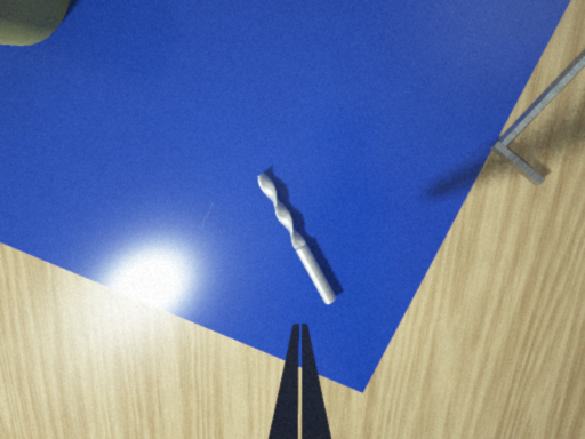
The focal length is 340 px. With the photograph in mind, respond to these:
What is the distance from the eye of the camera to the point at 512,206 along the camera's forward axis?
0.517 feet

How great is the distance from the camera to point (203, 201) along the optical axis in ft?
0.587

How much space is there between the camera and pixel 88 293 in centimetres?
20.5

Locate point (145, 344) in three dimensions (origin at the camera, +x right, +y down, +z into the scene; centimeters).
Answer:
(-9.0, 7.7, 20.8)

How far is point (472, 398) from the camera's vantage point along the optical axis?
18.5 cm

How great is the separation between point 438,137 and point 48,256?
0.737 feet

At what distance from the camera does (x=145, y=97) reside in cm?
17.0

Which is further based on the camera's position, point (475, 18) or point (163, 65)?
point (163, 65)

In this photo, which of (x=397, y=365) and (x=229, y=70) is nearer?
(x=229, y=70)

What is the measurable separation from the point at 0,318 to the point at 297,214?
208 mm

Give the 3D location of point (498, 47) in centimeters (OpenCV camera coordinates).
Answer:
(8.6, -7.2, 14.2)

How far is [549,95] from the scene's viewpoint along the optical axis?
140 mm

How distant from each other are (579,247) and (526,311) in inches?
1.52

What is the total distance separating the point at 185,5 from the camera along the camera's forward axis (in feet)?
0.512

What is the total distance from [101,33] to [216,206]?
100 mm

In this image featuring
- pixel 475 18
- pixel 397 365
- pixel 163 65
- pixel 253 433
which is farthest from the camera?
pixel 253 433

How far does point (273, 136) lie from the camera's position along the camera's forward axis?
0.165 m
